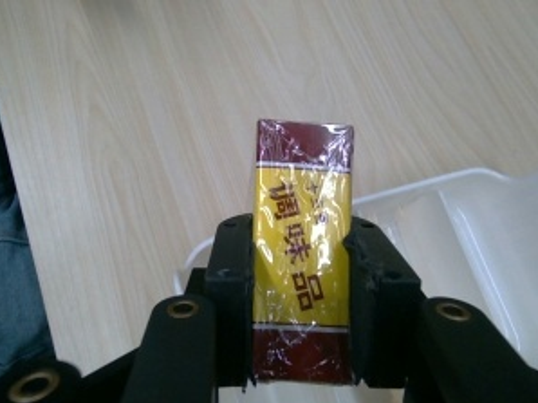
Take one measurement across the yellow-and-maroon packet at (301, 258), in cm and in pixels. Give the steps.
Physical span ≈ 6.2 cm
Edge pixels: (301, 380), (303, 123)
Span in the image = sqrt((303 - 301)^2 + (380 - 123)^2) = 257 px
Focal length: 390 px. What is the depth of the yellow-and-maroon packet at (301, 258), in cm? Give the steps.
Depth = focal length * physical span / span in the image = 390 * 6.2 / 257 = 9.4 cm
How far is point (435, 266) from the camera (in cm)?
27.9
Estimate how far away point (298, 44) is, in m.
0.342
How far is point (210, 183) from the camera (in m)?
0.300
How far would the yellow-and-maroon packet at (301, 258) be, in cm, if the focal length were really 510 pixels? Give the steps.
Depth = focal length * physical span / span in the image = 510 * 6.2 / 257 = 12.3 cm
